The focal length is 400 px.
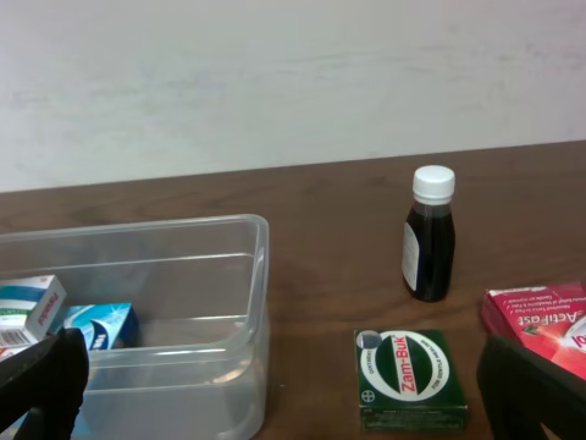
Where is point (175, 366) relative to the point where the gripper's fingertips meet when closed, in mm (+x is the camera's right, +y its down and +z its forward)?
(-55, 37, 98)

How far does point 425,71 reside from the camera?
53.6 cm

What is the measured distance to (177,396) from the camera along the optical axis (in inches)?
8.13

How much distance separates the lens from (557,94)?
0.556 metres

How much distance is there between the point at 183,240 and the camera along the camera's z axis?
303mm

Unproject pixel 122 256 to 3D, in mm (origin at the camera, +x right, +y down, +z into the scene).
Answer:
(-135, 29, 311)

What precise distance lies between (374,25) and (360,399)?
0.448 m

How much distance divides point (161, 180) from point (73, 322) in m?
0.341

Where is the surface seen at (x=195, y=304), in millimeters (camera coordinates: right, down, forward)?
(-84, 73, 338)

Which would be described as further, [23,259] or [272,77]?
[272,77]

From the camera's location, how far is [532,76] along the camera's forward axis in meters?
0.542

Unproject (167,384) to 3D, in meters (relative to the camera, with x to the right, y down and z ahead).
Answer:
(-0.064, 0.084, 0.199)

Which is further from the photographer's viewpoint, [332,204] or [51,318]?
[332,204]

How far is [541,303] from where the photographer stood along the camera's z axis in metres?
0.283

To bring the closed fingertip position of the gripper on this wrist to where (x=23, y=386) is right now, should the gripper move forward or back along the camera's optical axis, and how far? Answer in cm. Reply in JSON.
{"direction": "back", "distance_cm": 2.4}

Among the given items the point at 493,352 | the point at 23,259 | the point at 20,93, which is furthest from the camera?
the point at 20,93

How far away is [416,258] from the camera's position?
32.4 cm

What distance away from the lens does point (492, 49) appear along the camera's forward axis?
0.523m

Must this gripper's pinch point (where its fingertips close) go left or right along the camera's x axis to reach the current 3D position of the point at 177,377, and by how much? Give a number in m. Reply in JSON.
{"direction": "left", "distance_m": 0.055}

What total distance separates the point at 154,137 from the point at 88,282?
12.25 inches

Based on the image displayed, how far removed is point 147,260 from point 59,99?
0.376 m

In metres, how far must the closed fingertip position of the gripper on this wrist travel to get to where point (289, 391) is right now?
0.205

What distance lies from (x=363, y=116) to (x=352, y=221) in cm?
18.5

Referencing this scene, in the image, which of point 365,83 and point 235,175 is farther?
point 235,175

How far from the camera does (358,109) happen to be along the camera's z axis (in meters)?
0.563

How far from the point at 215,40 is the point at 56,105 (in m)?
0.250

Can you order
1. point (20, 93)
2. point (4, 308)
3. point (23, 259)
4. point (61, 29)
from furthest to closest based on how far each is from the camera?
point (20, 93) → point (61, 29) → point (23, 259) → point (4, 308)
